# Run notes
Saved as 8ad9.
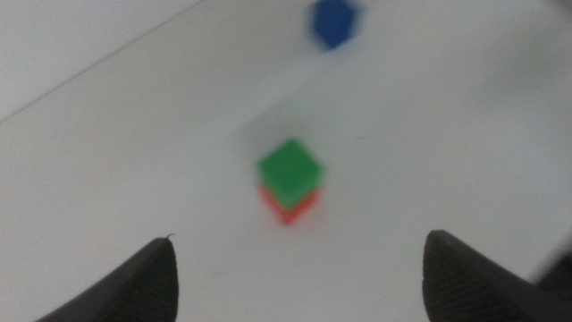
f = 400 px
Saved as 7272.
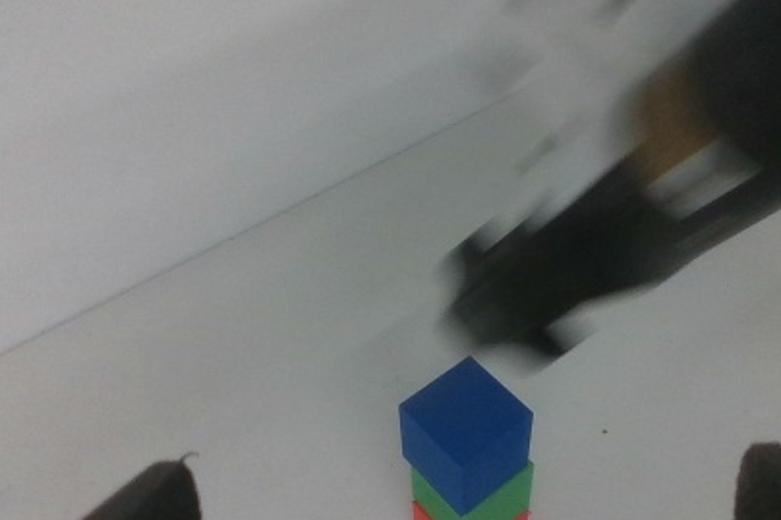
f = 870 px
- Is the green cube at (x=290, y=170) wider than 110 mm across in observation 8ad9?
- No.
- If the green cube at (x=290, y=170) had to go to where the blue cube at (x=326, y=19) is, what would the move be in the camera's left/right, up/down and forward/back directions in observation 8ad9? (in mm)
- 53 mm to the right, 210 mm up, 169 mm forward.
